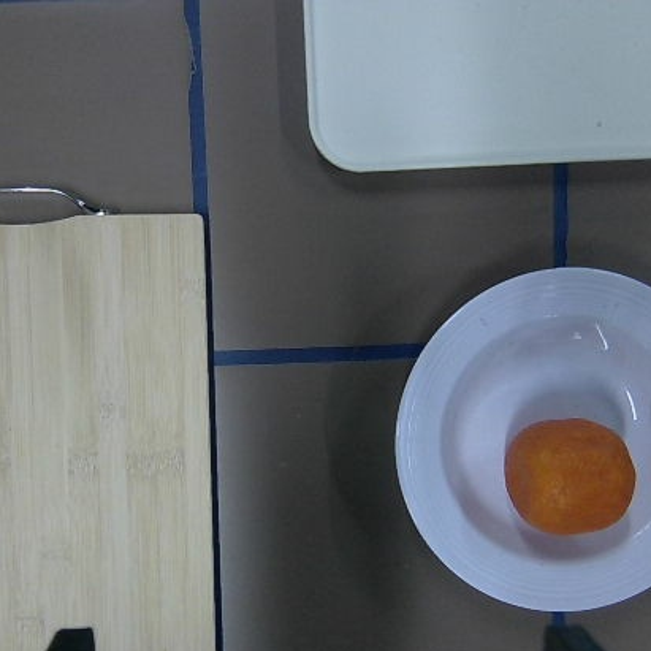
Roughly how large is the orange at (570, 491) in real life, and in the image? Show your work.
Actual size ~ 7.1 cm
Opposite edges: (570, 418), (570, 534)
Apparent size = 534 - 418 = 116 px
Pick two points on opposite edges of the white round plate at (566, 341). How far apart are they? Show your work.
Actual size ~ 22.3 cm
Opposite edges: (542, 608), (586, 269)
Apparent size = sqrt((586 - 542)**2 + (608 - 269)**2) = 342 px
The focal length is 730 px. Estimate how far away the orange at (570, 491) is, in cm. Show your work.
Depth = focal length * actual size / apparent size = 730 * 7.1 / 116 = 44.7 cm
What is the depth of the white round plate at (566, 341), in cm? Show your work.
Depth = focal length * actual size / apparent size = 730 * 22.3 / 342 = 47.6 cm
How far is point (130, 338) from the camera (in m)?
0.485
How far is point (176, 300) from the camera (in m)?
0.484
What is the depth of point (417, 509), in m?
0.474
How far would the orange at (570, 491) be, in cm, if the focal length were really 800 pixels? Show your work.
Depth = focal length * actual size / apparent size = 800 * 7.1 / 116 = 49.0 cm
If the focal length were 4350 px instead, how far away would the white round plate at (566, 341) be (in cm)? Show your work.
Depth = focal length * actual size / apparent size = 4350 * 22.3 / 342 = 283.6 cm
